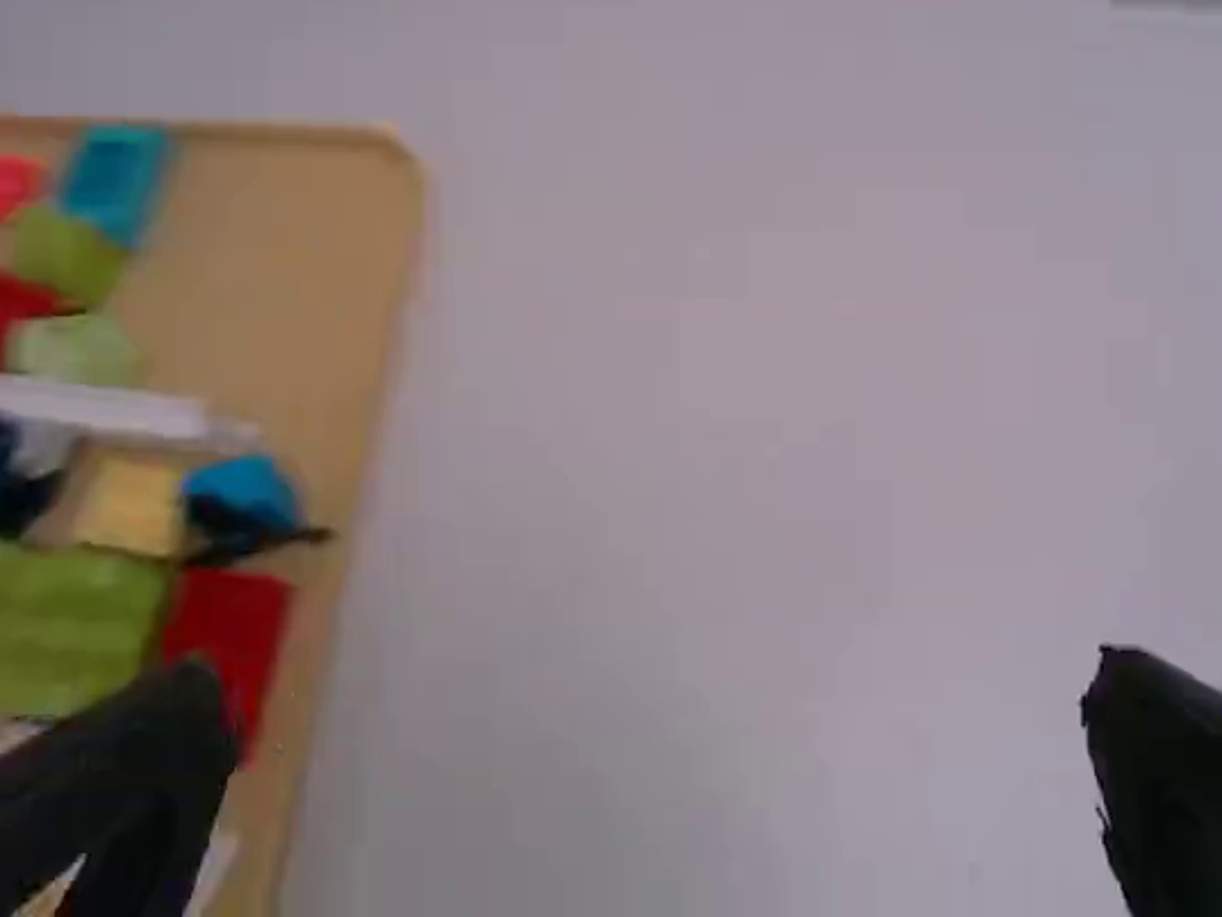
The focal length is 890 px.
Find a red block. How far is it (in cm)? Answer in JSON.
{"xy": [224, 642], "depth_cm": 30.9}
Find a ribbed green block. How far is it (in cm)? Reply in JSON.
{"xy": [35, 624], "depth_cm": 31.2}
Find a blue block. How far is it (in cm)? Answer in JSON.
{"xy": [114, 176], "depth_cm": 39.3}
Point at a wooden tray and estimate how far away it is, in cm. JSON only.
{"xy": [335, 260], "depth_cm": 39.3}
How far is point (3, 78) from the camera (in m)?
0.447
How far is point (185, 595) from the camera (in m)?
0.314
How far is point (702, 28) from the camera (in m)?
0.443
